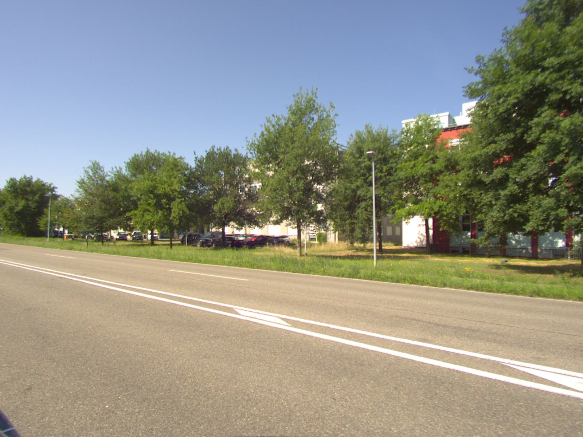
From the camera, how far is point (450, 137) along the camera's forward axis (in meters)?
39.9

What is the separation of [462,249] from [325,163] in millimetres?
24045

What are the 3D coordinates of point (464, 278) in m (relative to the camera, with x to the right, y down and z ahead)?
(5.58, 1.88, 12.19)

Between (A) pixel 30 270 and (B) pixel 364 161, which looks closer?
(A) pixel 30 270

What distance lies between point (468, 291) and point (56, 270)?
13.3 metres

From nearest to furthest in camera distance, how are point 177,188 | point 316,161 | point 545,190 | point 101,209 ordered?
point 545,190, point 316,161, point 177,188, point 101,209

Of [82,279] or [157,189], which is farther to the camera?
[157,189]

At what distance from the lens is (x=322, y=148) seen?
2158 centimetres

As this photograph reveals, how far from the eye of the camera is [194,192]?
119ft

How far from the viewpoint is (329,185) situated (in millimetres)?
27780

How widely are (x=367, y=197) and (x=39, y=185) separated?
237 ft

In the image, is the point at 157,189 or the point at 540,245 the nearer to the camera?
the point at 157,189

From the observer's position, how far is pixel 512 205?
16.6 m

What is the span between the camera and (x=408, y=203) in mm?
32734

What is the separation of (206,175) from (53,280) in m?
28.0

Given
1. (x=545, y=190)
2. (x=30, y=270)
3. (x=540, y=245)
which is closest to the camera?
(x=30, y=270)

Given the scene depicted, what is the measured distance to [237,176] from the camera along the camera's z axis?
3729 centimetres

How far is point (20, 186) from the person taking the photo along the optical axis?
60335 millimetres

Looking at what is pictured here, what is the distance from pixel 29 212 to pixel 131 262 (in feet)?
181

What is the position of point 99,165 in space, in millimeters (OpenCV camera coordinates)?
(-23691, -6367, 43305)

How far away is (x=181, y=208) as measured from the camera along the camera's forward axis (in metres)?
31.5

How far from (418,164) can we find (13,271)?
30054 mm

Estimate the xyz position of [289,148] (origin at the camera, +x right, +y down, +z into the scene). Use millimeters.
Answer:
(-128, -4442, 23659)
